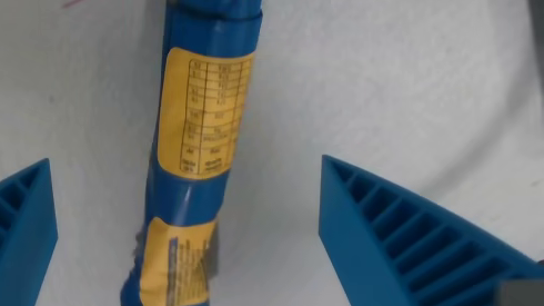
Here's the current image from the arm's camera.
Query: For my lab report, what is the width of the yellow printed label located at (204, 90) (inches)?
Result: Around 1.2 in across.
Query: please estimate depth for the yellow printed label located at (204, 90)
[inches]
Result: Approximately 9.5 in.
